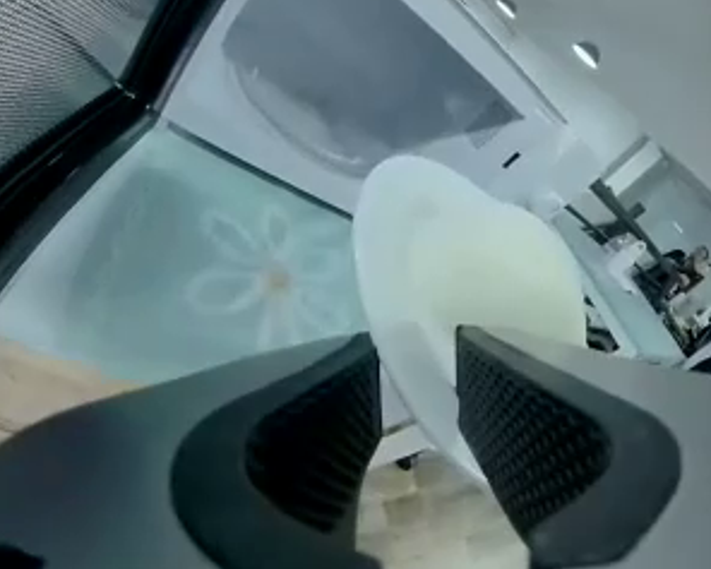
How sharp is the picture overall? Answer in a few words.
Rather soft and slightly blurry
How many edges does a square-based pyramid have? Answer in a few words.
Eight edges
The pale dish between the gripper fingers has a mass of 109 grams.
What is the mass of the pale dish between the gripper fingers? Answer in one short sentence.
The dish has a mass of 109 grams.
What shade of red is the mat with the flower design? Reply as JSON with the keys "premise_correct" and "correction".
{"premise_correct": false, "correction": "The surface with the flower design is pale blue-green, not red."}
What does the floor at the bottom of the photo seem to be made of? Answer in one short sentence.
It seems to be made of light wood or a wood-look material.
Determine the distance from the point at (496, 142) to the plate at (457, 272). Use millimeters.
Going straight from the point at (496, 142) to the plate at (457, 272) covers 281mm.
